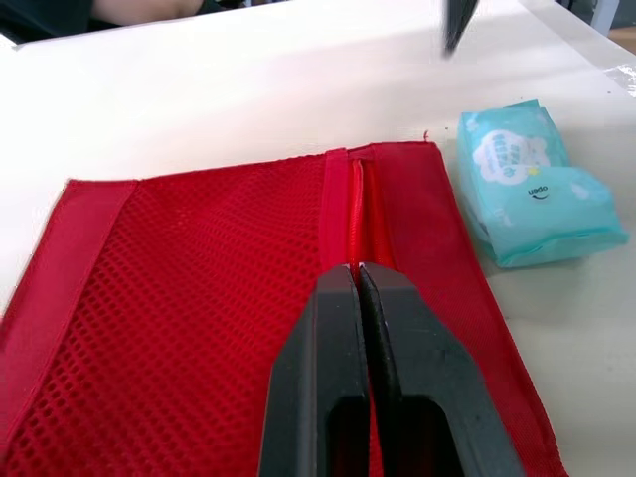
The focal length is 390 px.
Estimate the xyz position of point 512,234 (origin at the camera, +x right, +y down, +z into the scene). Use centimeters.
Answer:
(7.0, -0.2, 14.0)

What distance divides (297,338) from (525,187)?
11.8 centimetres

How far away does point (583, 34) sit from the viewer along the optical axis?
0.284 meters

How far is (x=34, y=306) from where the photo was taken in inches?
6.28

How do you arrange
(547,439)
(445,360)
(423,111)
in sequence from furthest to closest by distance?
(423,111)
(547,439)
(445,360)

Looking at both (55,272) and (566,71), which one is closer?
(55,272)

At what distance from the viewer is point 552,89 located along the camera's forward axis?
240mm

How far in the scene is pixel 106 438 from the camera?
0.381 feet

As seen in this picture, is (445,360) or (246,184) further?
(246,184)

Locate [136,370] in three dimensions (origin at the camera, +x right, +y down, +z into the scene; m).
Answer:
(-0.060, 0.043, 0.128)

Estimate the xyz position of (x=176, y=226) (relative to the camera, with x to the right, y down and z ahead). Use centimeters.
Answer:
(-6.2, -0.6, 16.9)

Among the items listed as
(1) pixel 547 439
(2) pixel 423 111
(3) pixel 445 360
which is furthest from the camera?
(2) pixel 423 111

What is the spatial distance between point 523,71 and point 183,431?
0.286 meters

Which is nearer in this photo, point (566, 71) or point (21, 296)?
point (21, 296)

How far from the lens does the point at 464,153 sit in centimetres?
17.5

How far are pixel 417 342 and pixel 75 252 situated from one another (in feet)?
0.542

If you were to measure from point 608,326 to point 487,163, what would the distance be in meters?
0.074

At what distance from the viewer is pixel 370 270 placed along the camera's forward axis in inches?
3.40

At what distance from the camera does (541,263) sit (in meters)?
0.155

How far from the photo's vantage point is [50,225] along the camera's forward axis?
0.191 meters

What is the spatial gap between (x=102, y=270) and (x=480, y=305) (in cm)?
14.6

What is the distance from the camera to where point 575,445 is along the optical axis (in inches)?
4.33

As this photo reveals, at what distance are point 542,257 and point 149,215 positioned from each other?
163 mm
